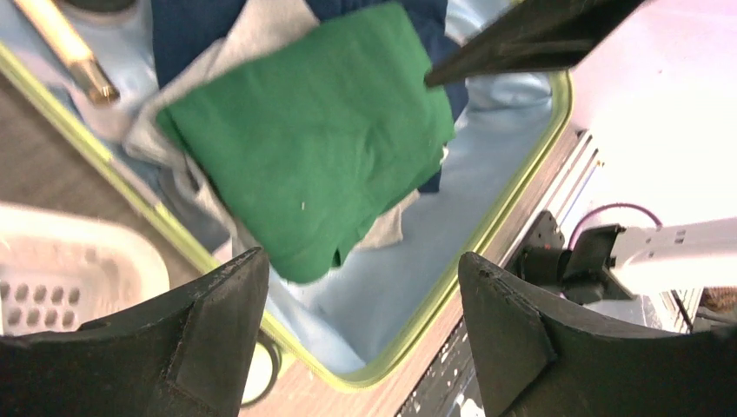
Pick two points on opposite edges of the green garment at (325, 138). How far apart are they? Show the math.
Physical size ≈ 15.5 cm
Edge pixels: (273, 54), (374, 218)
Size in pixels = √((374 − 273)² + (218 − 54)²) = 193 px
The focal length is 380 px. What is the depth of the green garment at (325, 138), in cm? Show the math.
Distance from the camera = focal length × physical size ÷ size in pixels = 380 × 15.5 ÷ 193 = 30.5 cm
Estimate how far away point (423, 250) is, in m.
0.367
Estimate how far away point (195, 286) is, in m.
0.100
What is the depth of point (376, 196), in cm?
32.9
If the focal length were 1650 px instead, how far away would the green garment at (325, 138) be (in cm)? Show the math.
Distance from the camera = focal length × physical size ÷ size in pixels = 1650 × 15.5 ÷ 193 = 132.5 cm
